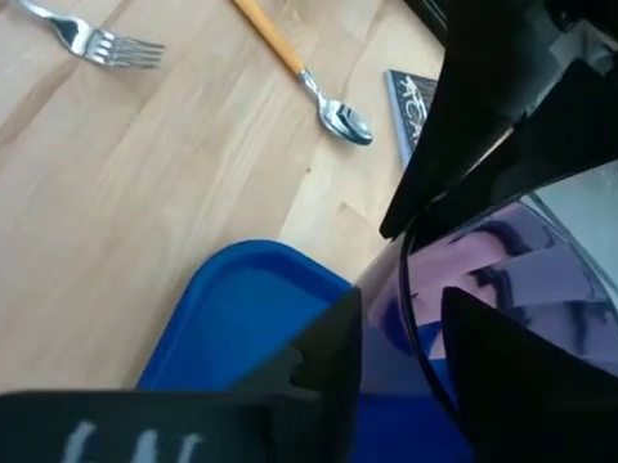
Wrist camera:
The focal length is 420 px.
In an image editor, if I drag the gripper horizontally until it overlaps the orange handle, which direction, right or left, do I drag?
Left.
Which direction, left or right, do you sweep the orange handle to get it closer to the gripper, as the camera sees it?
Right.
